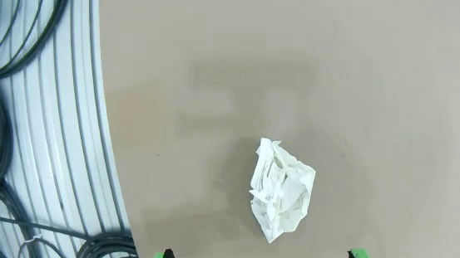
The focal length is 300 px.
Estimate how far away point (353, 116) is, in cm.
19.0
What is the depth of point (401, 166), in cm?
19.9
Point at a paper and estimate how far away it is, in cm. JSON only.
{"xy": [281, 182], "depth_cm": 18.5}
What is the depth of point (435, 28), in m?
0.18
